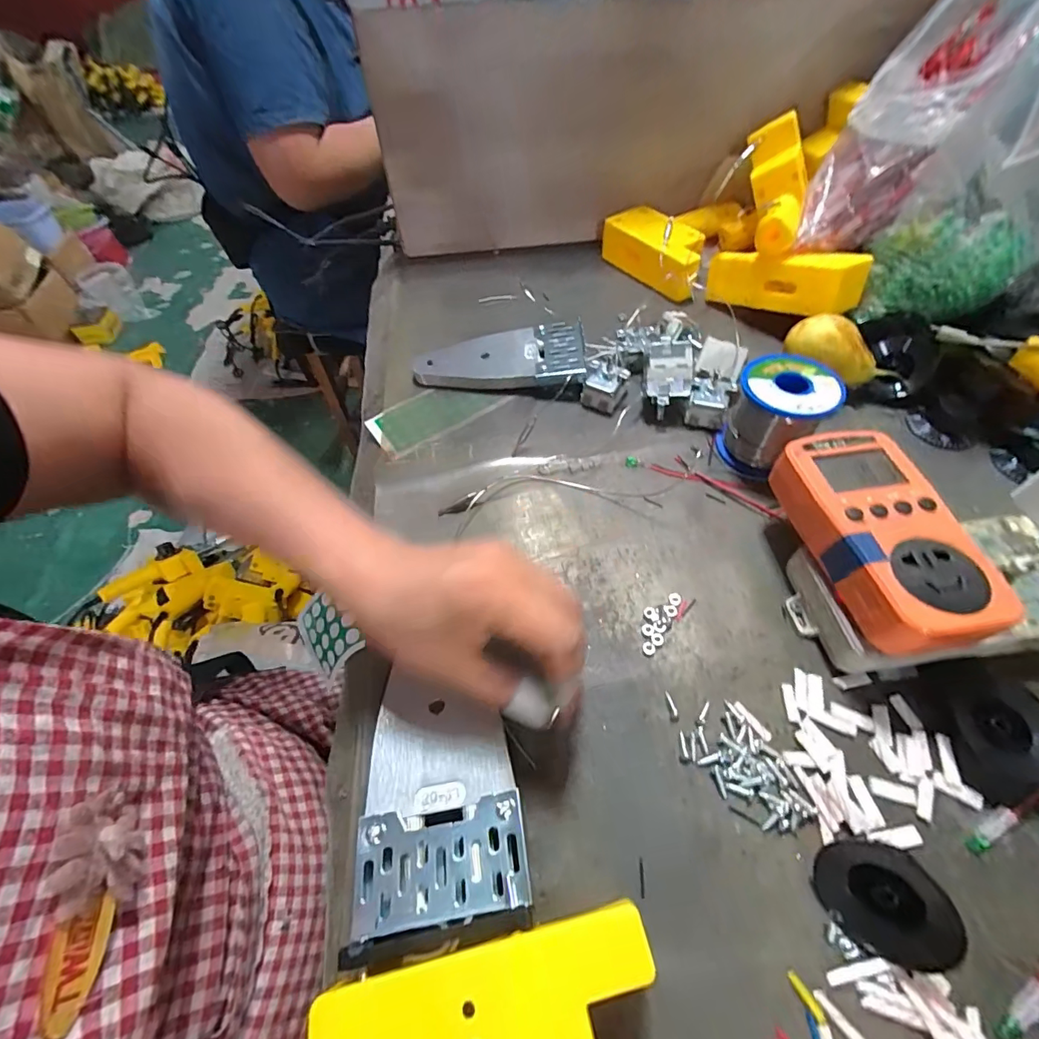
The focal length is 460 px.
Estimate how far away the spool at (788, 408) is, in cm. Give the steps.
Endpoints: (719, 457), (821, 363)
True span: about 10.2 cm
Apparent span = sqrt((821 - 719)^2 + (457 - 363)^2) = 139 px
Distance from the camera = focal length * true span / apparent span = 460 * 10.2 / 139 = 33.8 cm
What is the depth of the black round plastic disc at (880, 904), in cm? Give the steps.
Endpoints: (826, 844), (953, 969)
True span: about 7.4 cm
Apparent span = sqrt((953 - 826)^2 + (969 - 844)^2) = 178 px
Distance from the camera = focal length * true span / apparent span = 460 * 7.4 / 178 = 19.1 cm
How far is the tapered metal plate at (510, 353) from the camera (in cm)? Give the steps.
Endpoints: (413, 379), (586, 352)
True span: about 16.2 cm
Apparent span = sqrt((586 - 413)^2 + (379 - 352)^2) = 175 px
Distance from the camera = focal length * true span / apparent span = 460 * 16.2 / 175 = 42.6 cm
